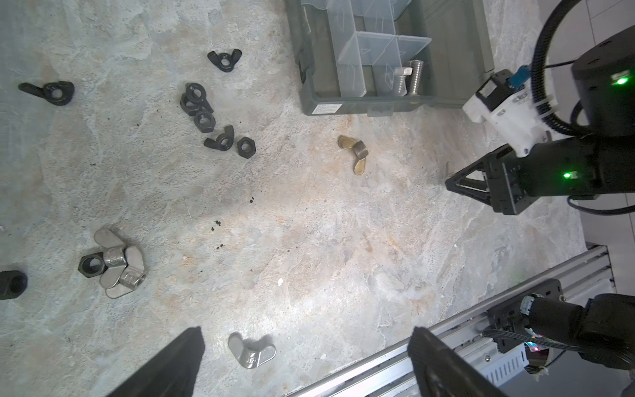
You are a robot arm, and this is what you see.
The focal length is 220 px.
gripper lateral delta to the brass wing nut at 347,142 (millimeters):
62 to the right
claw alignment to the white label at 327,108 (millimeters):
30 to the right / 68 up
remaining stroke from the jaw tips to the white label at 327,108 (millimeters):
261
